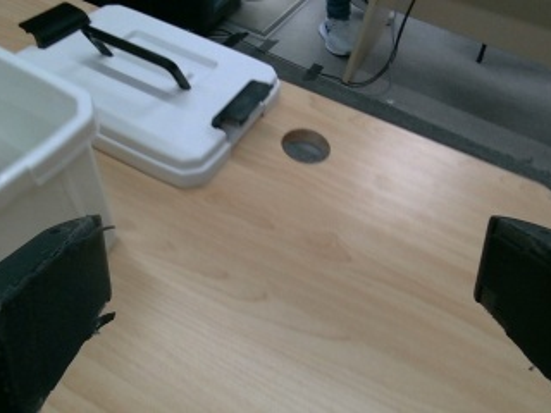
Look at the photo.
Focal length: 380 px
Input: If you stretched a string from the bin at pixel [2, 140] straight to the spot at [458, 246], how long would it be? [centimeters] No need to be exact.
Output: Close to 37 centimeters.
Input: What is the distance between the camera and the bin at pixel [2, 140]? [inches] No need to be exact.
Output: The bin at pixel [2, 140] sits about 10 inches away.
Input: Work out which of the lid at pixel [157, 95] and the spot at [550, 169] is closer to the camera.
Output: The lid at pixel [157, 95] is nearer the lens.
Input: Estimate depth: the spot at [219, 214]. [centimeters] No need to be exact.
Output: Depth: 31 centimeters.
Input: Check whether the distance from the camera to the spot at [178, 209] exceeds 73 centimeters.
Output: no
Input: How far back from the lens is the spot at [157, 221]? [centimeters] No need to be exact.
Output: Close to 30 centimeters.
